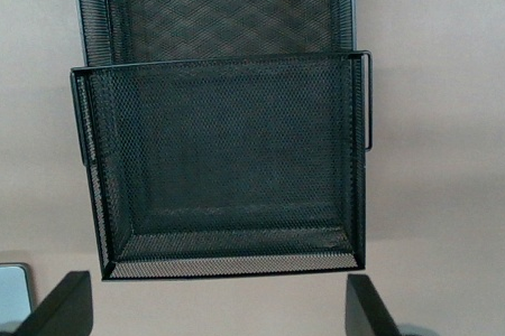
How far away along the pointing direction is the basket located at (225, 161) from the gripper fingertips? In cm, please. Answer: 36.5
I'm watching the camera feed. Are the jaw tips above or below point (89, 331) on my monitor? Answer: above
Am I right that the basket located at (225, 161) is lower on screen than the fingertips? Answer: no
